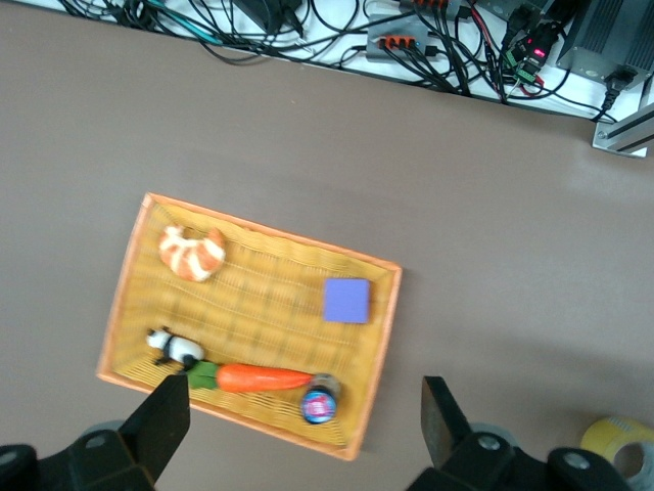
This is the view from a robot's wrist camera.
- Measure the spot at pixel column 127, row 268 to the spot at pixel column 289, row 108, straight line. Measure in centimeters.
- 35.5 centimeters
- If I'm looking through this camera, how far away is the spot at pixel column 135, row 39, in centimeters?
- 67.1 centimeters
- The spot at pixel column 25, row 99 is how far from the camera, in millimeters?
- 673 millimeters
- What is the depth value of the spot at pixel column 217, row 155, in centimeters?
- 65.1 centimeters
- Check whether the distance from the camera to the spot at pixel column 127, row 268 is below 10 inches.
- no
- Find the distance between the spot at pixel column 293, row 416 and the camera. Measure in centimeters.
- 58.7 centimeters
